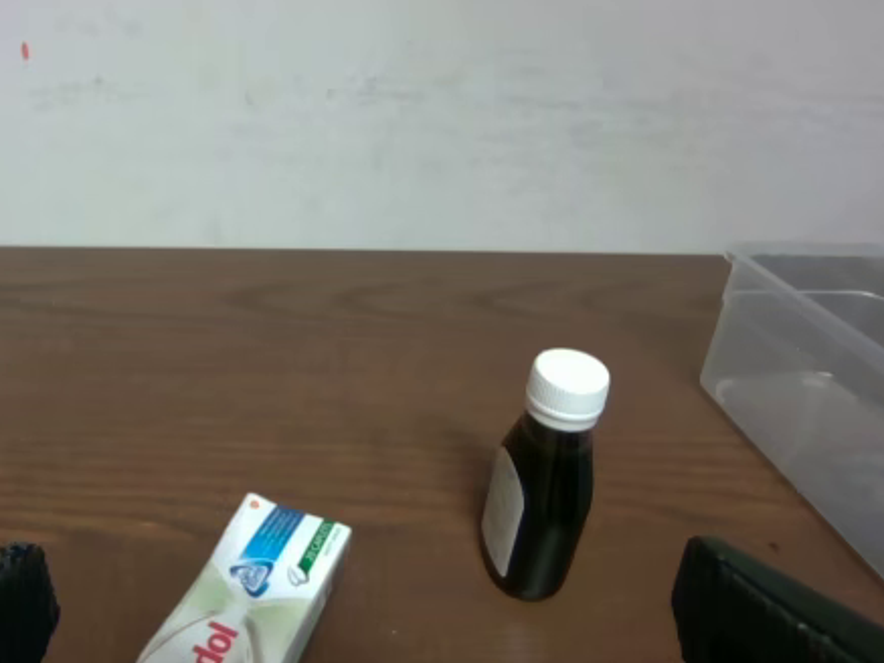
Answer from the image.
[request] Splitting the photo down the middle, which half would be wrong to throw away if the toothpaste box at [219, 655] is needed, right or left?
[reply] left
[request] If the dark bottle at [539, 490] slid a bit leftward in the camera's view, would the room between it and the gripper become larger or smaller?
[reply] smaller
